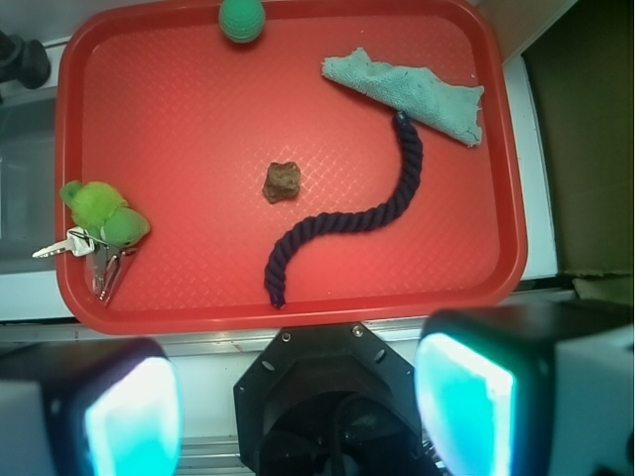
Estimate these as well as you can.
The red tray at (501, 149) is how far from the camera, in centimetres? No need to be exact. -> 29
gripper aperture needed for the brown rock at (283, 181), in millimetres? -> 31
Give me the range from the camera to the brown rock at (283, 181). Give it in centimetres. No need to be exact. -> 28
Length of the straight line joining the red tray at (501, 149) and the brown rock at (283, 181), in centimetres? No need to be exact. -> 20
